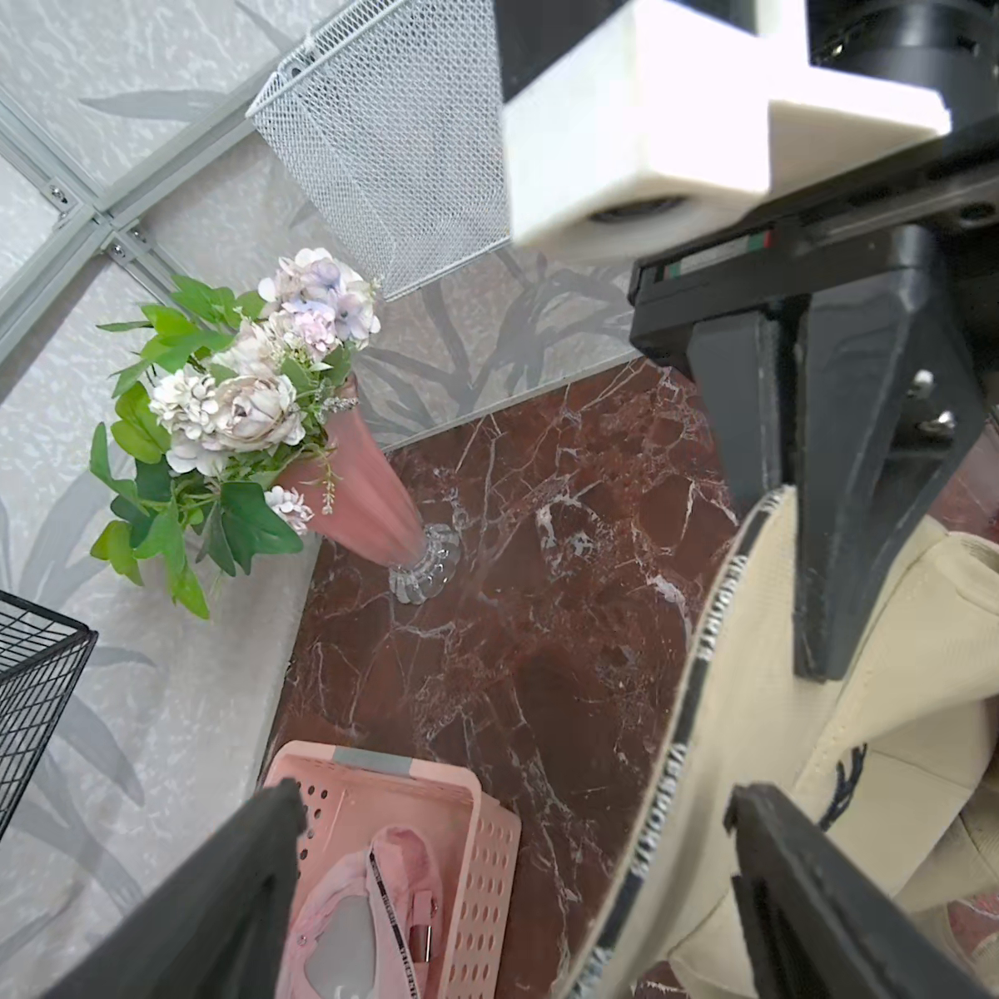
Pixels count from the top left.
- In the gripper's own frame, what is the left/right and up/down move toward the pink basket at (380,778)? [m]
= left by 0.109, then down by 0.313
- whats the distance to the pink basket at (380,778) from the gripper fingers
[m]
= 0.416
